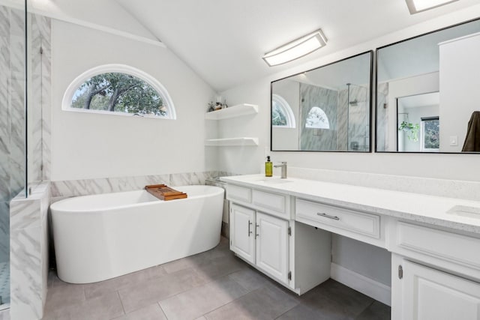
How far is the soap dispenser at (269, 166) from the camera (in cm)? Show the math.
Edges: (269, 155), (269, 177)
Actual size ≈ 23.4 cm
Size in the image = 177 − 155 = 22 px
Focal length ≈ 240 px
Distance = focal length × actual size / size in the image = 240 × 23.4 / 22 = 255.3 cm
